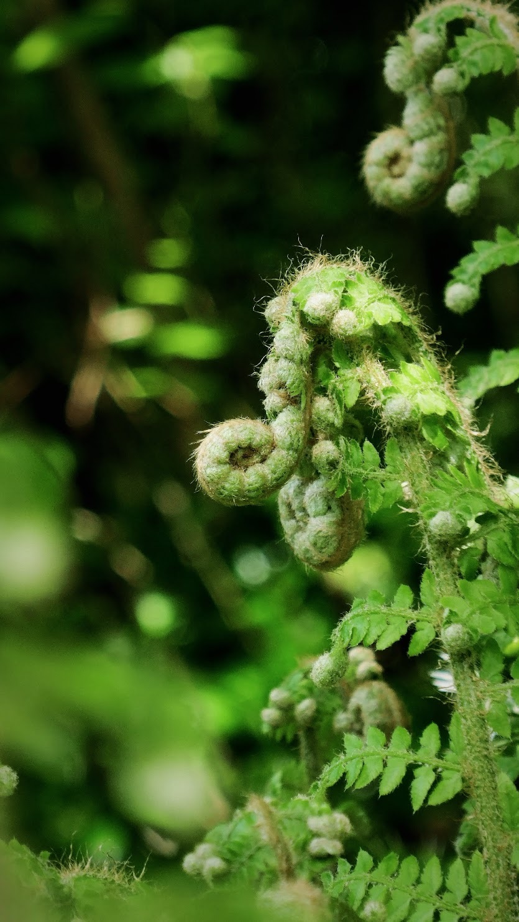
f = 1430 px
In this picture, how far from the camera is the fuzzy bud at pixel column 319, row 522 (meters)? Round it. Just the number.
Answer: 0.40
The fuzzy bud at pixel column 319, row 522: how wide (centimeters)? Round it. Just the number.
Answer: 2
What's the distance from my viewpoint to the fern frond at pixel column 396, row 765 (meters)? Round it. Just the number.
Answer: 0.40
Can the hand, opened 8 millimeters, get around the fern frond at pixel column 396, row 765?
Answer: No
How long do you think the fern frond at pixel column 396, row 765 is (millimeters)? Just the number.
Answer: 37
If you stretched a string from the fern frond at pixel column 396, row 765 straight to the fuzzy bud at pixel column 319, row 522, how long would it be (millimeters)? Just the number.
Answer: 71
